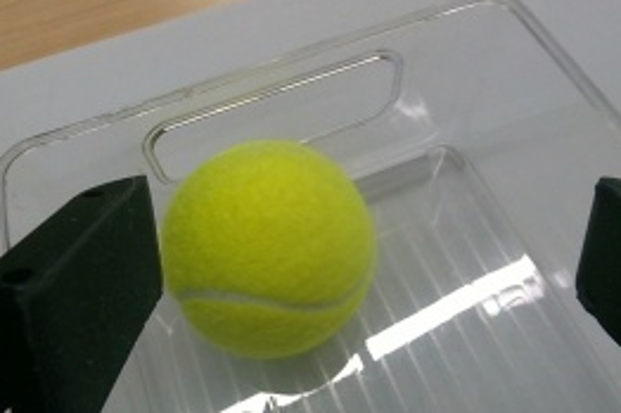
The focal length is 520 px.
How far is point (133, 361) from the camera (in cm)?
17.8
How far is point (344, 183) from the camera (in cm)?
14.8
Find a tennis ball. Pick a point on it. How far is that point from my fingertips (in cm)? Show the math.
Where the fingertips would meet: pixel (359, 227), depth ≈ 10.8 cm
Tennis ball: pixel (269, 231), depth ≈ 13.4 cm
Ahead = object depth - fingertip depth = 13.4 - 10.8 = 2.6 cm
Right of the fingertips ≈ -2.2 cm
Down from the fingertips ≈ 0.0 cm
Straight-line distance = √(ahead² + right² + down²) = √(2.6² + (-2.2)² + 0.0²) = 3.4 cm
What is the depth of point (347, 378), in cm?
17.6
